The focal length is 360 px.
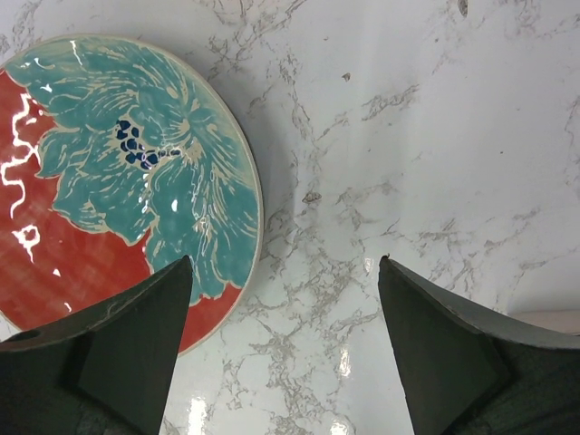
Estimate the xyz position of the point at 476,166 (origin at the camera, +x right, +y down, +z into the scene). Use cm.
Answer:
(12.1, -3.4, 22.7)

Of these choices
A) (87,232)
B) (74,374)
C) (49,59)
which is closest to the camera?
(74,374)

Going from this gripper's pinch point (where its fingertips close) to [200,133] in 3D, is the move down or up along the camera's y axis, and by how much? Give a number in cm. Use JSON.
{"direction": "up", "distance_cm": 7.3}

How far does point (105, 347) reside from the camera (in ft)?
0.260

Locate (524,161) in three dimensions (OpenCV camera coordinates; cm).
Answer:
(15.0, -3.6, 22.3)

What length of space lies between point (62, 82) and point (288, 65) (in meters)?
0.147

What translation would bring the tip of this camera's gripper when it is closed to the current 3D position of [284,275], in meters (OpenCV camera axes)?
(-0.001, 0.020, 0.105)

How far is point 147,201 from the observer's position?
0.239 meters

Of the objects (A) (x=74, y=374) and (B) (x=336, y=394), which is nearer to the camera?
(A) (x=74, y=374)

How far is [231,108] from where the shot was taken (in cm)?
24.2

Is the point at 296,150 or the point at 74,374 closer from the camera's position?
the point at 74,374

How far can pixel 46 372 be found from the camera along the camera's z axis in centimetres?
6.0

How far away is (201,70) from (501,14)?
0.192 meters

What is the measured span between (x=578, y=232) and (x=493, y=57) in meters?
0.124

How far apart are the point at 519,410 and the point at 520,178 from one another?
204mm

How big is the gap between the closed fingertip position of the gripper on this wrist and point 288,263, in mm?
104

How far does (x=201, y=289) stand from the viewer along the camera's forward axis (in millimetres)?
234

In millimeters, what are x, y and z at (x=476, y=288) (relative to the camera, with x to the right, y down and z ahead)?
(127, 48, 238)

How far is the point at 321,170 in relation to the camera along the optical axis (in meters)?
0.240

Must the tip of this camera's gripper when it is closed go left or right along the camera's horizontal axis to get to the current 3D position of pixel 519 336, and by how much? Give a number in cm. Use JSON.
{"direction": "right", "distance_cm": 4.8}

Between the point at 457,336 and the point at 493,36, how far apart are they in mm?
213

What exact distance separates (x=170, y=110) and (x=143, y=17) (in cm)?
7.8

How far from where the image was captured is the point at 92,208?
244 mm

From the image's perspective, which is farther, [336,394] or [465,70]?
[336,394]

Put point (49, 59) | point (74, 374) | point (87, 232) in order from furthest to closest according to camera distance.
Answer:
point (87, 232) → point (49, 59) → point (74, 374)

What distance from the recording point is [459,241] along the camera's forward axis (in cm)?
23.5

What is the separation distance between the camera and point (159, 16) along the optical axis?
0.240 meters
